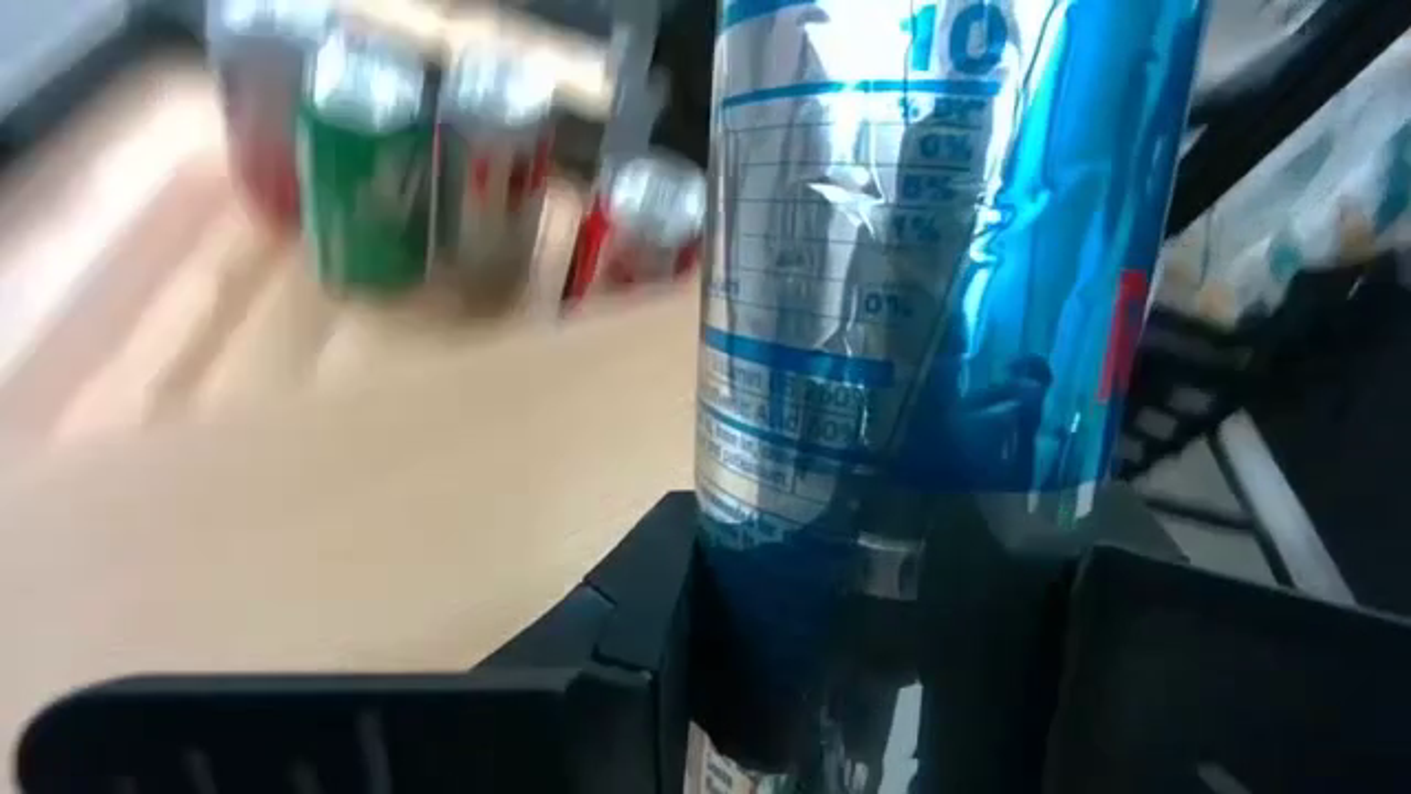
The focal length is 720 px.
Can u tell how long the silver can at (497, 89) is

5.0 inches

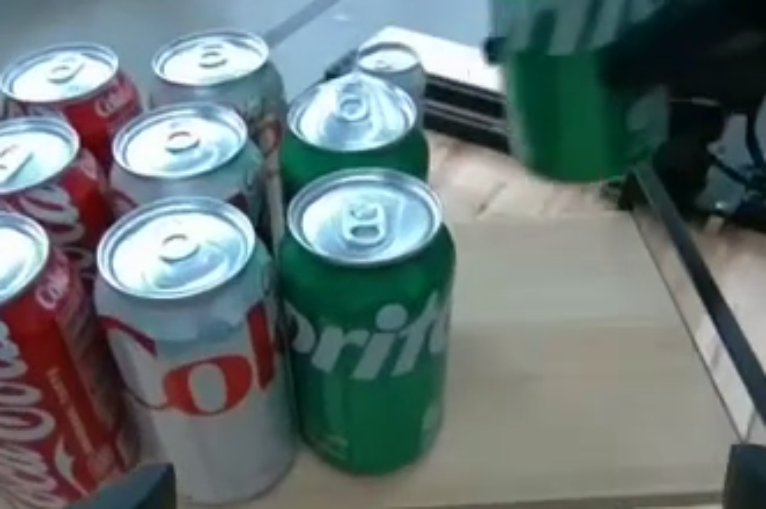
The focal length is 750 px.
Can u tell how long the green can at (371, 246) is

5.0 inches

